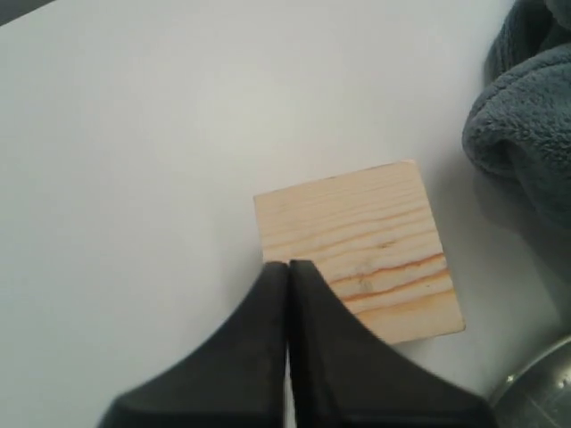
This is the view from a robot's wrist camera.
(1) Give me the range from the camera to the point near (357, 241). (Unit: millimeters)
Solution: Approximately 199 mm.
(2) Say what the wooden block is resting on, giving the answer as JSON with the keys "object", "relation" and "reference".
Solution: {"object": "wooden block", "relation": "on", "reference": "white surface"}
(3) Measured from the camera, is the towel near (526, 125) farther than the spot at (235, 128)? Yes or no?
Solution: No.
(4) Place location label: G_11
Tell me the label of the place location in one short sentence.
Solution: The place location is labelled G_11.
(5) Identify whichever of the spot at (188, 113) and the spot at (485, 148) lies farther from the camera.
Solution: The more distant is the spot at (188, 113).
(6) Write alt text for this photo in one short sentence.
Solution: A pale wooden block lies on a white surface beneath a dark gripper, with a grey towel and a shiny metal object at the right edge.
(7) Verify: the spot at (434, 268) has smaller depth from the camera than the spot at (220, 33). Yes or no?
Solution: Yes.
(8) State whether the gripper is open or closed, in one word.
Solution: Closed
